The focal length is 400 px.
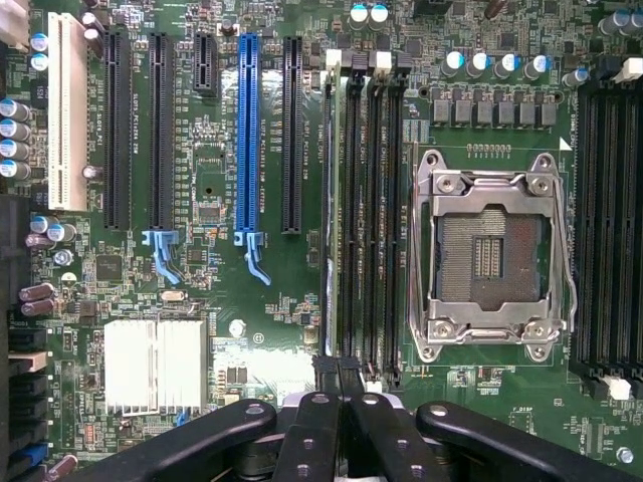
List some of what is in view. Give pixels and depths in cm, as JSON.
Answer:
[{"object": "empty processor socket", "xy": [492, 256], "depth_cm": 19.1}, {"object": "ram", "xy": [331, 201], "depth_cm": 18.7}, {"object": "motherboard", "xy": [222, 162], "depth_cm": 18.9}]

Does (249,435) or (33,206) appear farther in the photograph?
(33,206)

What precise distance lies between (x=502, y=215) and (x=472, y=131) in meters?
0.044

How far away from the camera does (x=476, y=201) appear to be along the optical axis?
185 millimetres

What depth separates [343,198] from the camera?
0.621 feet

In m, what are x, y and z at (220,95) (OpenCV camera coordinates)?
(-0.048, -0.072, 0.188)

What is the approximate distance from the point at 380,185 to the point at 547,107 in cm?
8.9

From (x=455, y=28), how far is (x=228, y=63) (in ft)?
0.365

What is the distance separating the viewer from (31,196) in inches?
7.19

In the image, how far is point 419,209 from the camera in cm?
19.0

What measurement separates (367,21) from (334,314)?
139mm

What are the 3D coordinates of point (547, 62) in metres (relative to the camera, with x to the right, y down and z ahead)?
(0.107, -0.087, 0.185)

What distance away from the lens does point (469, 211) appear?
0.606ft

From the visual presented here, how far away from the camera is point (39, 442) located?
0.188m

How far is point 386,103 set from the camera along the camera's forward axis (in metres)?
0.188

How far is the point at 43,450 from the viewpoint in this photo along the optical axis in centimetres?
18.8

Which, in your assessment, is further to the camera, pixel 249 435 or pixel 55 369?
pixel 55 369
